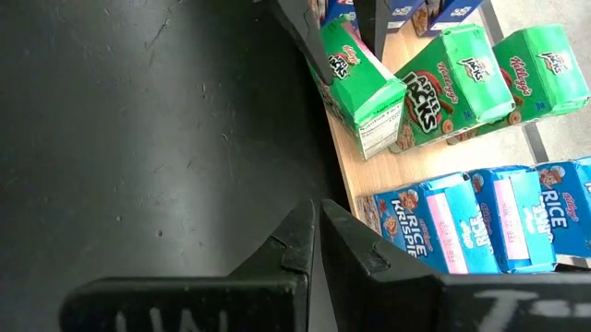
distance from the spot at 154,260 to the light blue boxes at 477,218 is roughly 0.30 m
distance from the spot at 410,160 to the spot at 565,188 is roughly 0.13 m
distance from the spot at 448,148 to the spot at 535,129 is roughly 1.47 m
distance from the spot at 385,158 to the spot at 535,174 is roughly 0.14 m
